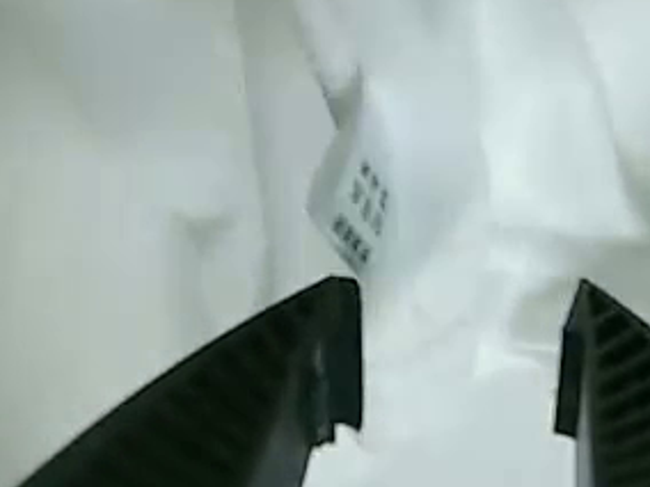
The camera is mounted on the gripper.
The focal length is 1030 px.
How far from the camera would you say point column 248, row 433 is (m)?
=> Roughly 0.106 metres.
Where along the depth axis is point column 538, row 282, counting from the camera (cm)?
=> Around 18.5 centimetres.
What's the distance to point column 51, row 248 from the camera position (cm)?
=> I'd estimate 19.1 centimetres.
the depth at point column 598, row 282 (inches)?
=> Maybe 7.2 inches.
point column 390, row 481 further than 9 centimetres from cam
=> yes
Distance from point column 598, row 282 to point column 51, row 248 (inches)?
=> approx 3.9 inches
